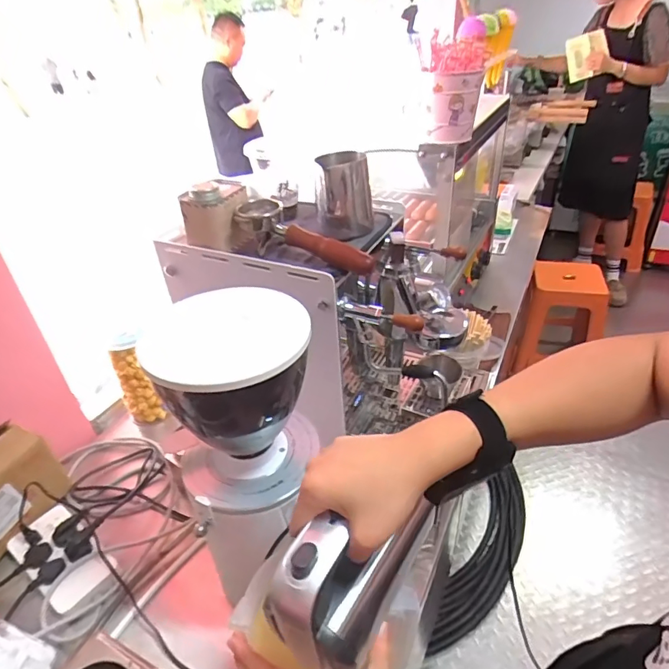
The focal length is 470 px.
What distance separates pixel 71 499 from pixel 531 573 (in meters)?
1.269

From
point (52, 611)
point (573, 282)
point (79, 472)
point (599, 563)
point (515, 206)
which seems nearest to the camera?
point (52, 611)

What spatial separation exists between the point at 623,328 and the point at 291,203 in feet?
7.789

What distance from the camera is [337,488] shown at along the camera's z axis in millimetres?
350

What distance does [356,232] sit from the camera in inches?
28.29

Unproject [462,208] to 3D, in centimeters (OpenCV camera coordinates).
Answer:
(35.3, -34.7, 129.6)

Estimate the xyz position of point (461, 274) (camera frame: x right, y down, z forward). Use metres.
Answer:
(0.332, -0.158, 1.230)

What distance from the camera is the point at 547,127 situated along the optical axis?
233.4 cm

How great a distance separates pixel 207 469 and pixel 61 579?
34.1cm

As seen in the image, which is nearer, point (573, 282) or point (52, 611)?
point (52, 611)

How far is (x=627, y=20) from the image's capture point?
1.851m

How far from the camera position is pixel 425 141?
84.8cm

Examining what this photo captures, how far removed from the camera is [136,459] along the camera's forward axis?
2.920ft

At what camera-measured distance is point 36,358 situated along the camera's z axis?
0.844 metres

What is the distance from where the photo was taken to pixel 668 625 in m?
0.264

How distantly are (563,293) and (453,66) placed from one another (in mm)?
1385

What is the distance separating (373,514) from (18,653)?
512 millimetres

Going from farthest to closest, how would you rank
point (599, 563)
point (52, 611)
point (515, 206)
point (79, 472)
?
point (515, 206) → point (599, 563) → point (79, 472) → point (52, 611)

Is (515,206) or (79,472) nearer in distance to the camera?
(79,472)

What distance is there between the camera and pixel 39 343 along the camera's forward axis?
33.55 inches

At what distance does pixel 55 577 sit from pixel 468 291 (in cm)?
106.4

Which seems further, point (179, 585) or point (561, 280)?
point (561, 280)

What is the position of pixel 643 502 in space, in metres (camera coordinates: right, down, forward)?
(1.028, 0.560, 1.564)
